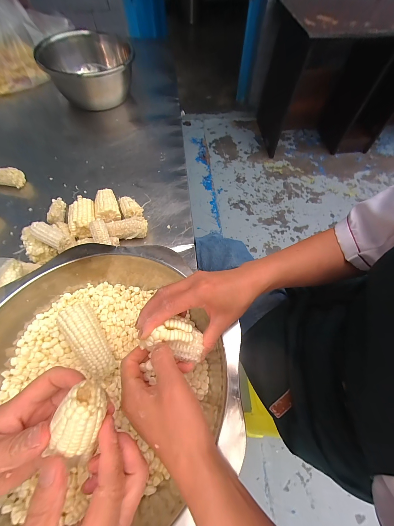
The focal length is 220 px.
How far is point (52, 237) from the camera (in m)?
0.426
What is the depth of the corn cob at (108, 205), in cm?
51.7
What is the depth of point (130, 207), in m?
0.501
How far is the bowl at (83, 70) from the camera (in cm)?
74.7
